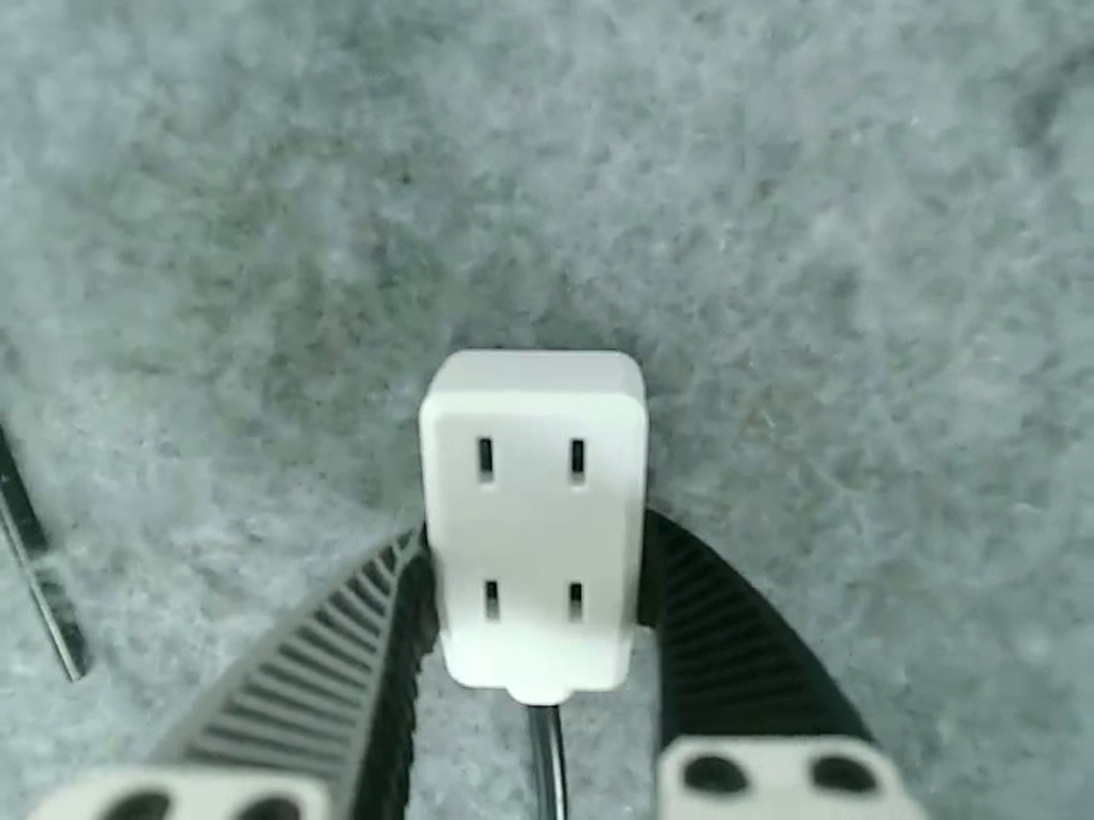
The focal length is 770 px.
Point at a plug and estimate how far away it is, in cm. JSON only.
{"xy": [534, 434], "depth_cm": 10.1}
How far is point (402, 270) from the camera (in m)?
0.118
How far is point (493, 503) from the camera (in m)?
0.106
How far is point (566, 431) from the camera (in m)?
0.100
